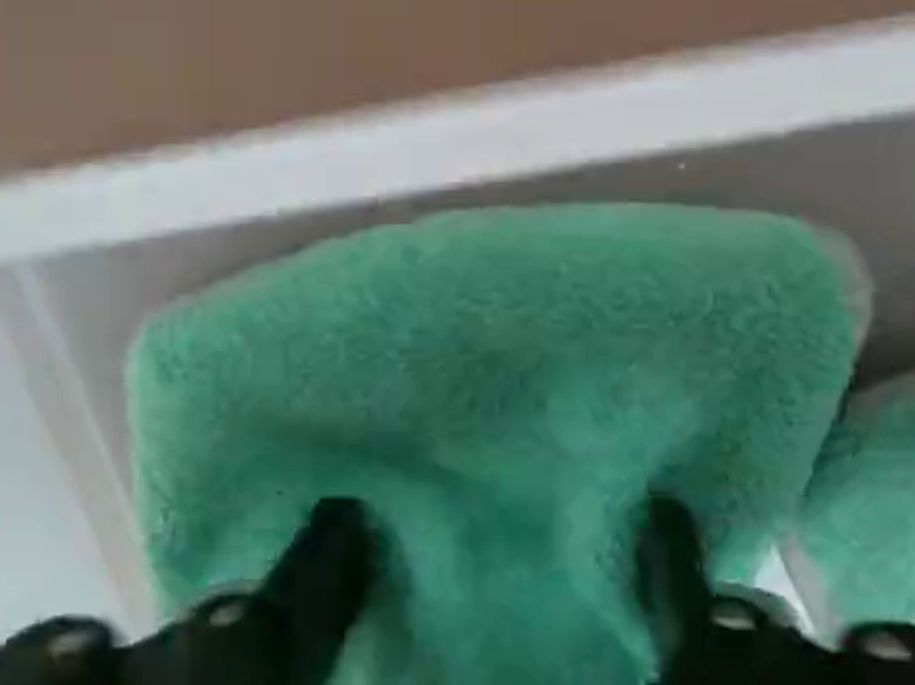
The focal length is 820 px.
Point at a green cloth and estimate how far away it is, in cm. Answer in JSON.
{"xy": [493, 375], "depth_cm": 14.1}
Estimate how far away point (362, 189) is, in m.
0.152
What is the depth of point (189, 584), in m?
0.134
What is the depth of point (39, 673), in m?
0.093
